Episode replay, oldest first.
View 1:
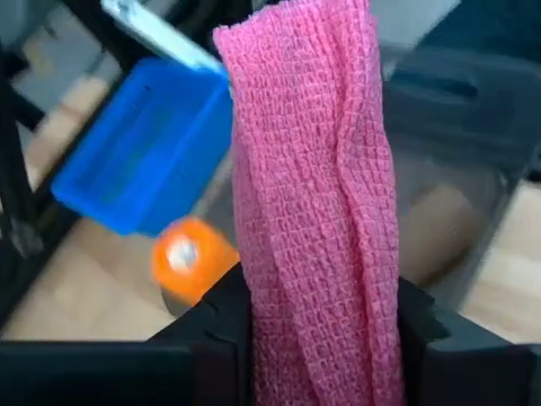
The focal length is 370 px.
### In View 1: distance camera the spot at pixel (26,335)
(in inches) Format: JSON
{"answer_in": 16.1}

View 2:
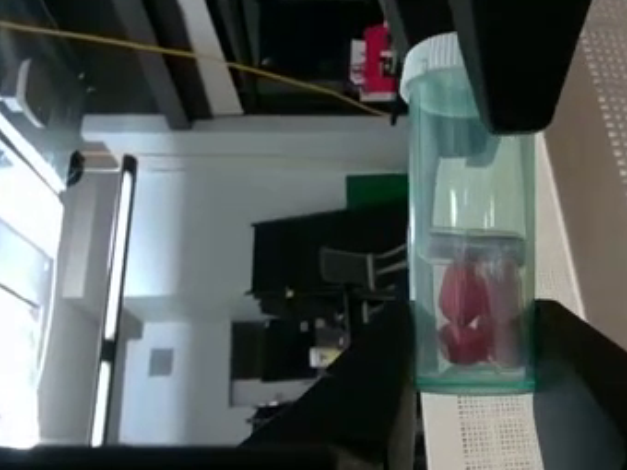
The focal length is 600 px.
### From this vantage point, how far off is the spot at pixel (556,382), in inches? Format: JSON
{"answer_in": 3.2}

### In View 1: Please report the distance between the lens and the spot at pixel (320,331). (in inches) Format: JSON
{"answer_in": 2.8}

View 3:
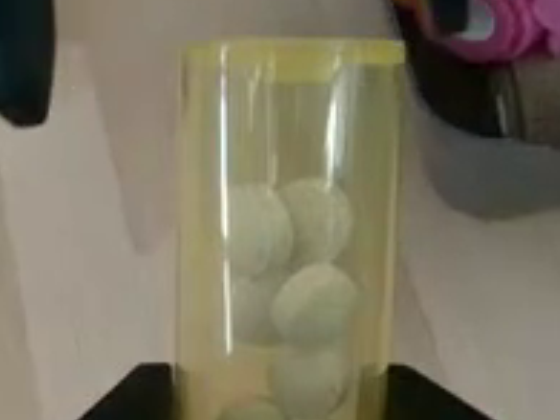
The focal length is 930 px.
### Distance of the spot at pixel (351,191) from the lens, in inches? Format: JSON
{"answer_in": 4.0}

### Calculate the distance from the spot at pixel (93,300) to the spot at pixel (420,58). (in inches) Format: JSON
{"answer_in": 5.9}

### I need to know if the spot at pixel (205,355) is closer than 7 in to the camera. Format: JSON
{"answer": true}

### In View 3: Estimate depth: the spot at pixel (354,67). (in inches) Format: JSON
{"answer_in": 4.0}

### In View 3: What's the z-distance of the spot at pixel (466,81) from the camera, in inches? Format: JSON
{"answer_in": 12.9}

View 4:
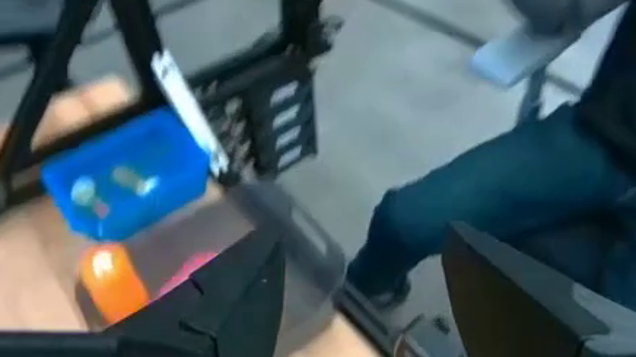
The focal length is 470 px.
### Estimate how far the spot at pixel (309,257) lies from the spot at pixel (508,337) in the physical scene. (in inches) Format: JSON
{"answer_in": 15.2}

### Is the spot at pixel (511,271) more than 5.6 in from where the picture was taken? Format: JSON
{"answer": false}

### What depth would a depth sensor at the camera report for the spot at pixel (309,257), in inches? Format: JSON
{"answer_in": 18.1}

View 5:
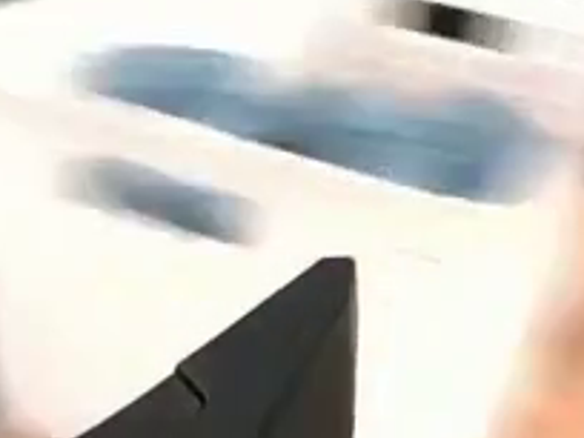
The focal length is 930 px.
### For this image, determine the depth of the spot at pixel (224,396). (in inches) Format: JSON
{"answer_in": 2.9}

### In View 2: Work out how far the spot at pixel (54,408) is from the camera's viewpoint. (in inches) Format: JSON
{"answer_in": 142.2}

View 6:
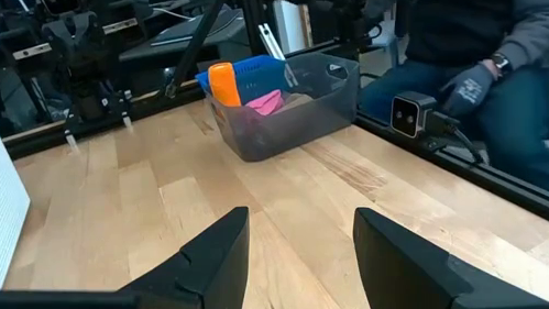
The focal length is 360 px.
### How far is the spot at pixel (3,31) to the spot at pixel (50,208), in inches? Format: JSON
{"answer_in": 10.6}

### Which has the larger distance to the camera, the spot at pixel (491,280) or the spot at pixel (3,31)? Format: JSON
{"answer": "spot at pixel (3,31)"}

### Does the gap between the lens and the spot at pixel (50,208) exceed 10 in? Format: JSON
{"answer": true}

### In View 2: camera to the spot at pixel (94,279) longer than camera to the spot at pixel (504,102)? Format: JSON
{"answer": true}

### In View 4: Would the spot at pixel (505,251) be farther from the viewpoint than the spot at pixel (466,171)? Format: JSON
{"answer": false}

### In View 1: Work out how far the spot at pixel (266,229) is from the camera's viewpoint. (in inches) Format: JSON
{"answer_in": 3.0}

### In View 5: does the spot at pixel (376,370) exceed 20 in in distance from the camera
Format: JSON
{"answer": false}

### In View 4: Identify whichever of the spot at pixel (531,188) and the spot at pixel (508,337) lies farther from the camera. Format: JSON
{"answer": "spot at pixel (531,188)"}

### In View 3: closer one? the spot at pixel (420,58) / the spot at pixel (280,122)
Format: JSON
{"answer": "spot at pixel (280,122)"}

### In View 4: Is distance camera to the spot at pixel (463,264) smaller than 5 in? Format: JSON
{"answer": true}

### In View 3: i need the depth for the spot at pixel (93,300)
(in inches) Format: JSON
{"answer_in": 14.0}

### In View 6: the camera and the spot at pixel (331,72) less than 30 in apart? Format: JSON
{"answer": true}

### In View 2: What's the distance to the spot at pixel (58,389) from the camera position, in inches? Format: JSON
{"answer_in": 143.2}

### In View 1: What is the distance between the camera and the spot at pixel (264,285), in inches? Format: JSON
{"answer_in": 3.0}

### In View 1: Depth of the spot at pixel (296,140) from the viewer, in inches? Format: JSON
{"answer_in": 3.0}

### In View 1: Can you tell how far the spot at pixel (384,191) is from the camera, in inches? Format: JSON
{"answer_in": 3.0}

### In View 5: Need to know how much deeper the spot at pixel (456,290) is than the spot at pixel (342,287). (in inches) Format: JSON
{"answer_in": 8.5}

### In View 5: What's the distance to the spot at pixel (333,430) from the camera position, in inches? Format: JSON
{"answer_in": 3.5}

